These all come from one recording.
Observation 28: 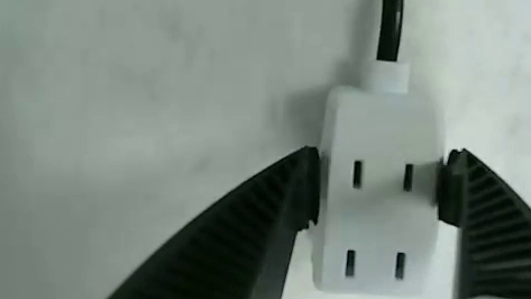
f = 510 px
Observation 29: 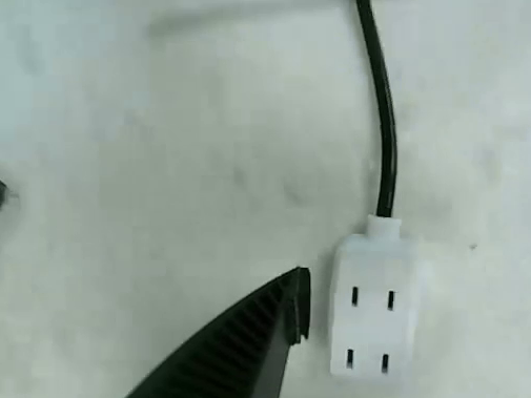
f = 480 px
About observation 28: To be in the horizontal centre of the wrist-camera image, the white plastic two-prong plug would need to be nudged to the left.
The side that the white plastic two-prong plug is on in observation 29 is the right.
